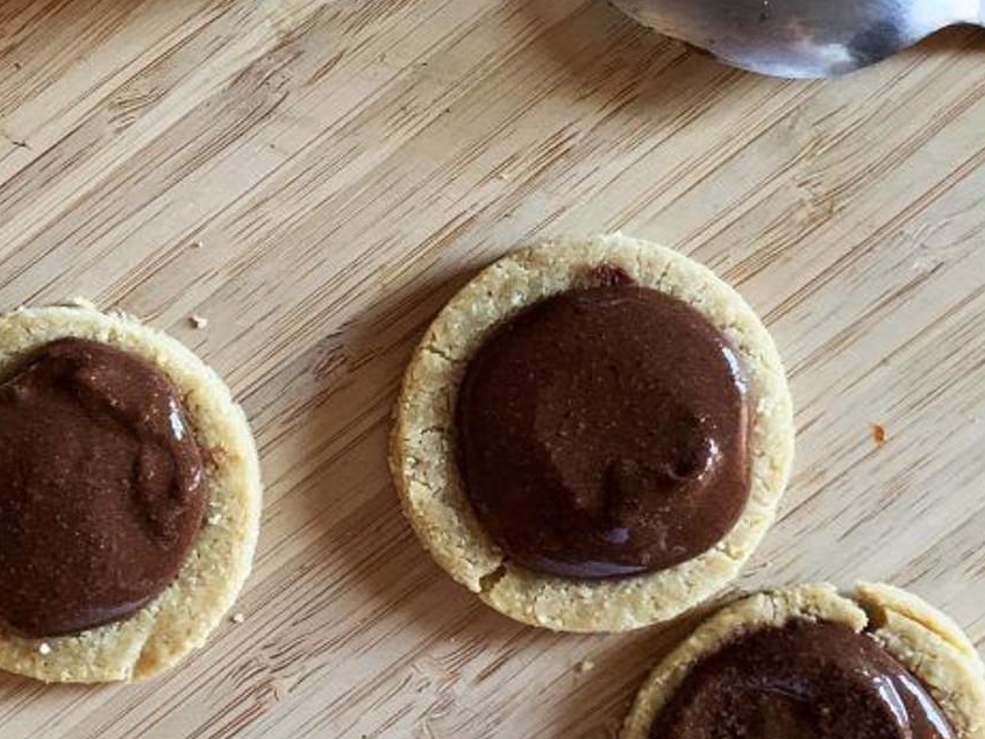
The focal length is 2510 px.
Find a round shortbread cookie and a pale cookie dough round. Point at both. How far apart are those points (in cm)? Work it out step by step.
Round shortbread cookie: at (918, 658), depth ≈ 35.5 cm
Pale cookie dough round: at (439, 438), depth ≈ 35.8 cm
Gap across the image ≈ 7.4 cm
Depth gap = 35.8 − 35.5 = 0.3 cm
Straight-line distance = √(gap across the image² + depth gap²) = √(7.4² + 0.3²) = 7.4 cm
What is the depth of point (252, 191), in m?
0.360
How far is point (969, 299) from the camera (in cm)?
35.9
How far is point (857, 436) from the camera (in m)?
0.359
